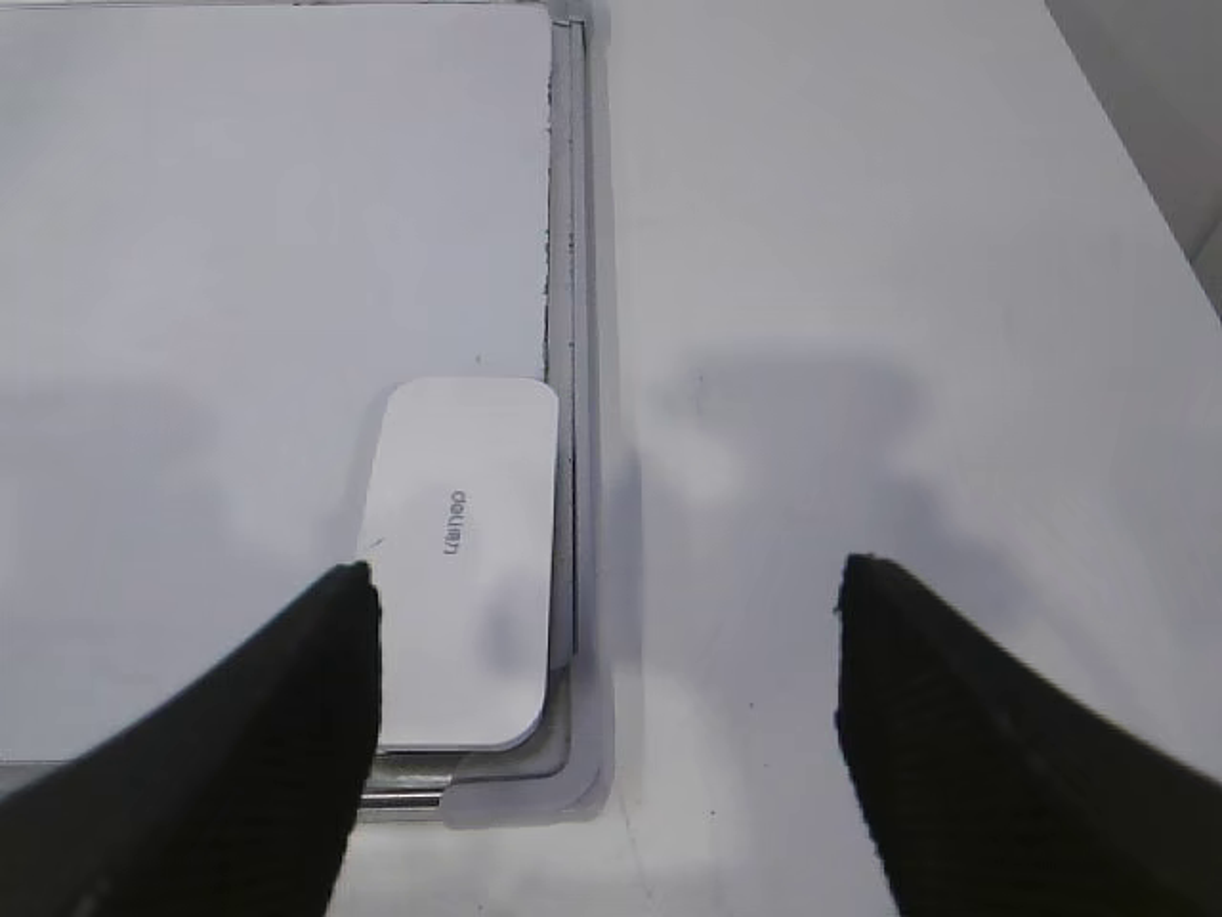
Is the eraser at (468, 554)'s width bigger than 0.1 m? No.
